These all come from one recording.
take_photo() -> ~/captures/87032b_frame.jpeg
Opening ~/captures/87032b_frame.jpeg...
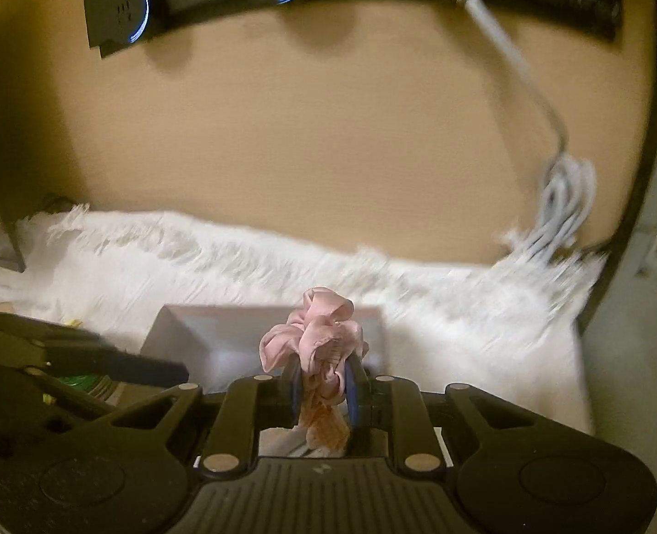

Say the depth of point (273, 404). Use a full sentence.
The scene depth at point (273, 404) is 0.085 m.
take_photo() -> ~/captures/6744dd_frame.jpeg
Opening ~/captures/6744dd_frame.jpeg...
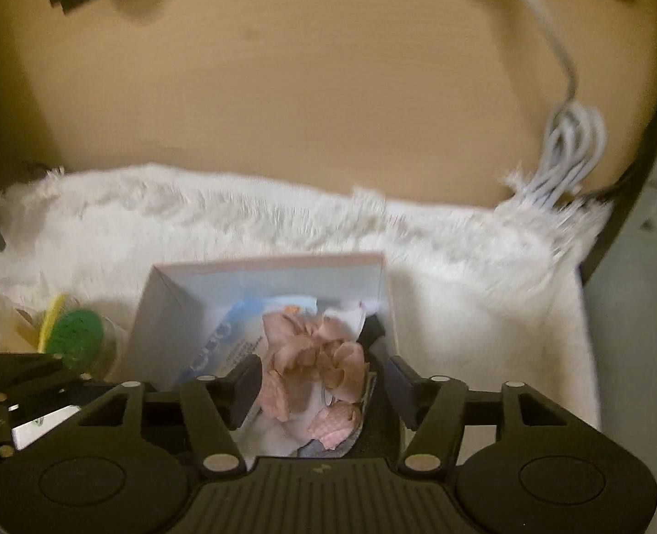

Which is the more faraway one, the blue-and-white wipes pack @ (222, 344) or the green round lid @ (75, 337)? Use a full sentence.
Ranking the blue-and-white wipes pack @ (222, 344) and the green round lid @ (75, 337) by depth, the farther comes out as the blue-and-white wipes pack.
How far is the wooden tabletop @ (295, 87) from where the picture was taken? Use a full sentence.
The range from the camera to the wooden tabletop @ (295, 87) is 0.245 m.
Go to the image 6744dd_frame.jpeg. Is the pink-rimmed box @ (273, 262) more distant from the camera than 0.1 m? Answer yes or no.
Yes
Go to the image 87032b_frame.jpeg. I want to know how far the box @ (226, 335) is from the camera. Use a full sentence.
The box @ (226, 335) is at a depth of 0.290 m.
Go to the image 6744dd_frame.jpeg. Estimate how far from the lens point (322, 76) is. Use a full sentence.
The distance between the lens and point (322, 76) is 0.234 m.
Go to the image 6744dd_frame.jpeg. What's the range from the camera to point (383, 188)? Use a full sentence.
From the look of it, point (383, 188) is 0.299 m from the camera.
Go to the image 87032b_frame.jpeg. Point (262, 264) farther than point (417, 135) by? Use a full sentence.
The extra depth of point (262, 264) over point (417, 135) is 0.078 m.
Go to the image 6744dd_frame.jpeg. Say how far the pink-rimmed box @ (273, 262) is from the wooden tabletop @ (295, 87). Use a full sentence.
The pink-rimmed box @ (273, 262) and the wooden tabletop @ (295, 87) sit about 0.142 m from each other.
